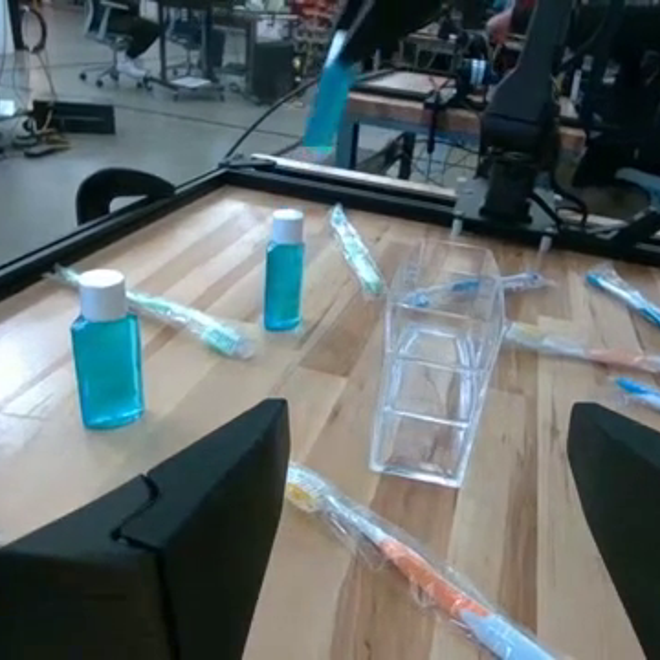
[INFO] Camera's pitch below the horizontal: 29°
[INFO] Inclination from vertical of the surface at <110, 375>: 1°
